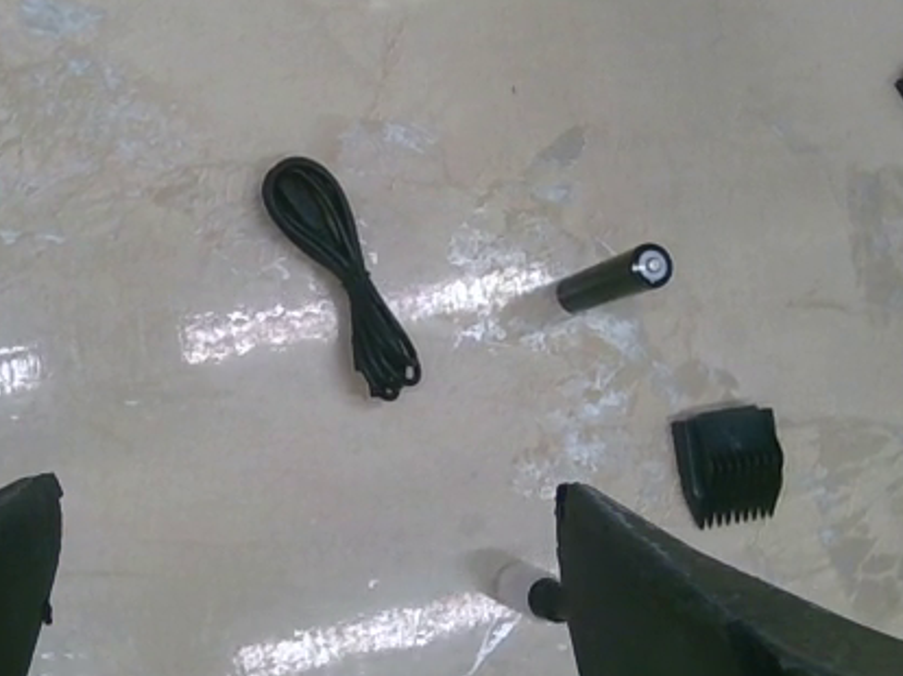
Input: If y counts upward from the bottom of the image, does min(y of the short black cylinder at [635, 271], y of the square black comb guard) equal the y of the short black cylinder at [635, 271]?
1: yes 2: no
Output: 2
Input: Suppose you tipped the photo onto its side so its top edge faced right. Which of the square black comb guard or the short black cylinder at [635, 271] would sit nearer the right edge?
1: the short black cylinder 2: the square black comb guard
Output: 1
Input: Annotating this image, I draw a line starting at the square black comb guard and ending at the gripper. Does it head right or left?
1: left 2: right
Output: 1
